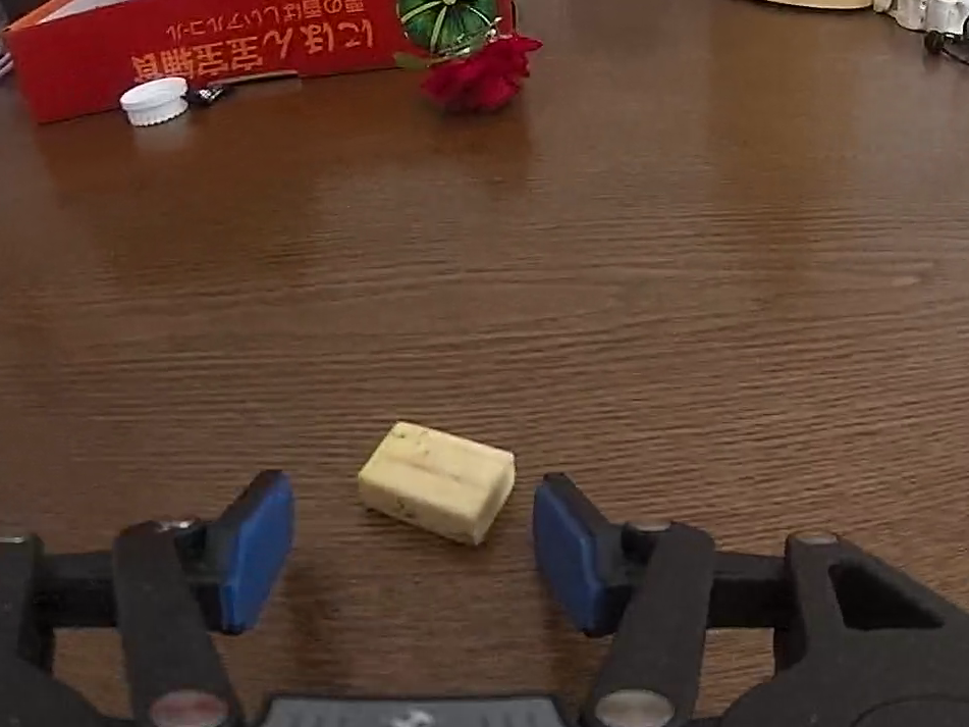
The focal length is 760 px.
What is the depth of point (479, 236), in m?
0.270
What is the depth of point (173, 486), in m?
0.189
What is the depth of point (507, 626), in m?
0.147
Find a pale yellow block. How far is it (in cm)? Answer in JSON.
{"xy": [435, 482], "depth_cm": 16.4}
